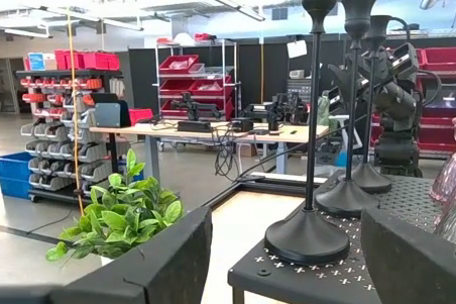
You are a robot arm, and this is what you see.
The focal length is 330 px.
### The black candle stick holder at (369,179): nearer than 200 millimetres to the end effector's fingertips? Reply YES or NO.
NO.

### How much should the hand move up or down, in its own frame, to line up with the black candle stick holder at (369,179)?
Down by 98 millimetres.

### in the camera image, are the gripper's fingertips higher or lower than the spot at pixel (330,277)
Higher.

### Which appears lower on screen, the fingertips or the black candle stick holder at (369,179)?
The fingertips.

